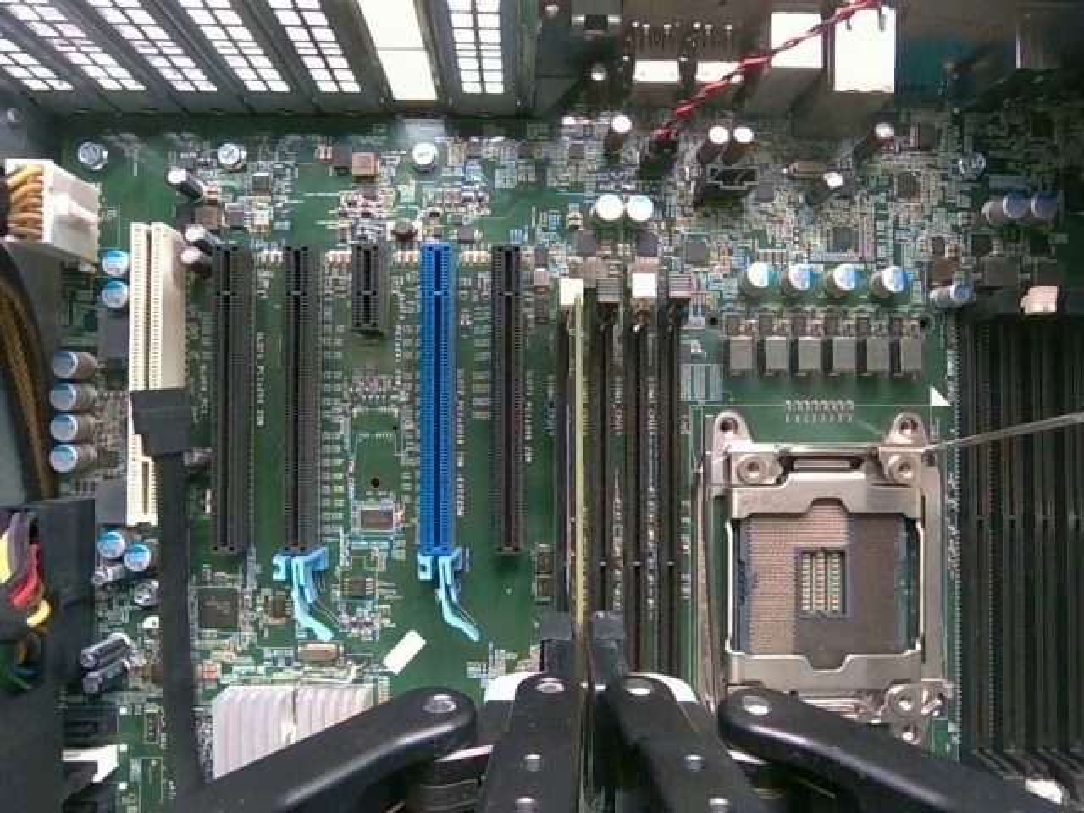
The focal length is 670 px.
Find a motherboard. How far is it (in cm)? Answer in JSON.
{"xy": [510, 376], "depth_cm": 19.9}
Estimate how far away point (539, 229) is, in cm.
20.4
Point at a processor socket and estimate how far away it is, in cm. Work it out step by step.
Pixel: (818, 537)
Endpoints: (699, 577), (943, 574)
Size in pixels = √((943 - 699)² + (577 - 574)²) = 244 px
Real size ≈ 7.6 cm
Distance from the camera = focal length × real size / size in pixels = 670 × 7.6 / 244 = 20.9 cm
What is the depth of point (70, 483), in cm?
19.8
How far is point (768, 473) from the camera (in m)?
0.20
